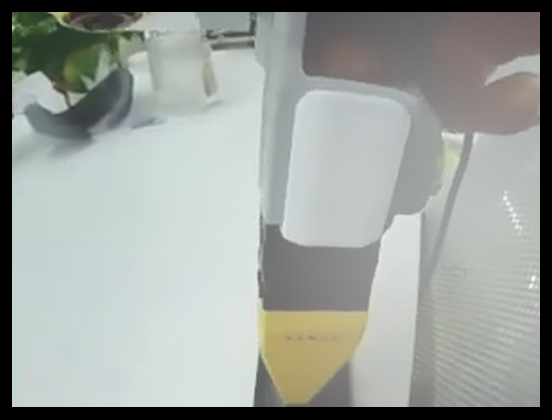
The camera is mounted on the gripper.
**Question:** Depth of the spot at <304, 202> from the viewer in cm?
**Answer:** 6.7 centimeters.

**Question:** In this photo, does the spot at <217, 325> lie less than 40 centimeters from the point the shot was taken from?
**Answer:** Yes.

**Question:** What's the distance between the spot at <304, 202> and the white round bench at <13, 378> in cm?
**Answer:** 19.7 centimeters.

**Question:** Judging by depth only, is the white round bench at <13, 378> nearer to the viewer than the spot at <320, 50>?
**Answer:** No.

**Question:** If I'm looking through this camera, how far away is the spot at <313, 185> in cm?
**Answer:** 6.5 centimeters.

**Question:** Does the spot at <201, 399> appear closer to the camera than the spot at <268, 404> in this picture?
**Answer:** No.

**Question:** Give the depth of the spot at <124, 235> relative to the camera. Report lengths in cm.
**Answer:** 27.0 centimeters.

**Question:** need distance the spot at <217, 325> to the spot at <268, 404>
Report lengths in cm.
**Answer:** 6.7 centimeters.

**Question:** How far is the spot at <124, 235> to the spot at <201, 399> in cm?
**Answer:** 16.1 centimeters.

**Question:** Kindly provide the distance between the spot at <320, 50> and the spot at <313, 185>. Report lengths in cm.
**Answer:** 2.3 centimeters.

